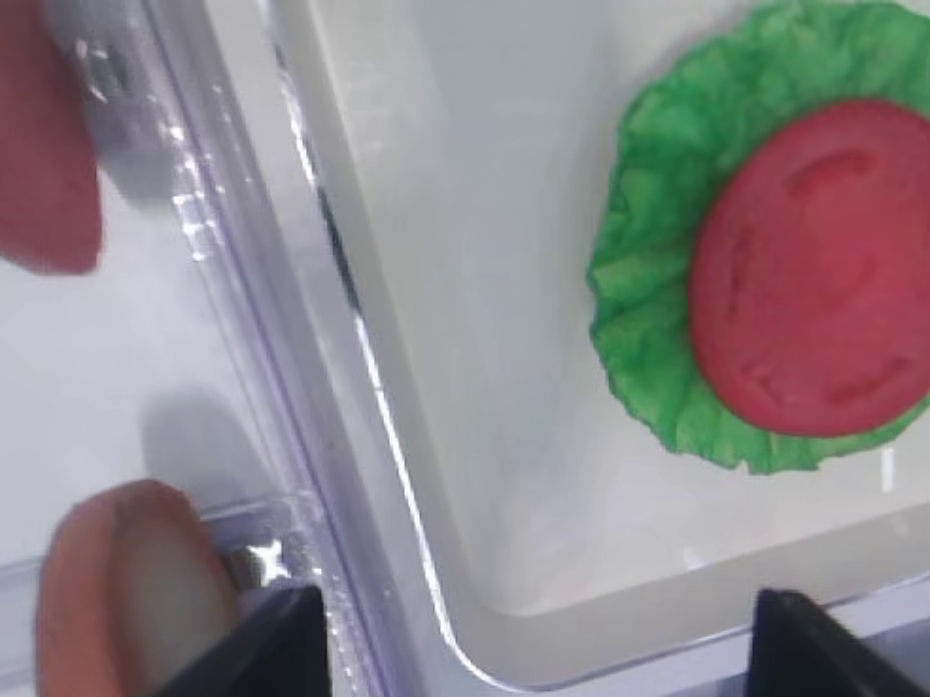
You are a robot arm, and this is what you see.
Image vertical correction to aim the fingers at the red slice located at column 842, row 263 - Up
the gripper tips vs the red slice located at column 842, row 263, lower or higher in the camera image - Lower
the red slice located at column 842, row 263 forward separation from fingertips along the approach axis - 126 millimeters
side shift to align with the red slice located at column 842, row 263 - Right 77 millimeters
